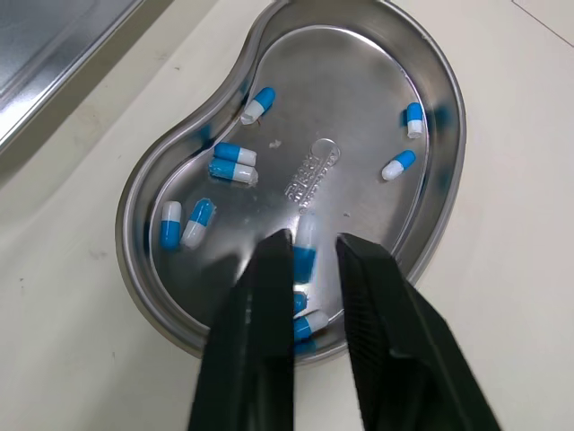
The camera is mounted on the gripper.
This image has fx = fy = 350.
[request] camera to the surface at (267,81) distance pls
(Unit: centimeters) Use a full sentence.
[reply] The surface at (267,81) lies at roughly 16.8 centimeters from the camera.
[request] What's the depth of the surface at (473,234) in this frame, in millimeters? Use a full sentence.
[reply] Along the camera's viewing axis, the surface at (473,234) is 180 millimeters out.
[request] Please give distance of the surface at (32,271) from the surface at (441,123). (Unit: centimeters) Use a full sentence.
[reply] The distance from the surface at (32,271) to the surface at (441,123) is 19.4 centimeters.
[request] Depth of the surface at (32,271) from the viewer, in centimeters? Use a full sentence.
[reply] The surface at (32,271) is at a depth of 13.5 centimeters.
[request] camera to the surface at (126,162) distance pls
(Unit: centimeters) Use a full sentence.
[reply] In this image, the depth of the surface at (126,162) is roughly 14.9 centimeters.
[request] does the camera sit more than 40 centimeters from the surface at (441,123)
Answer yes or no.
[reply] No
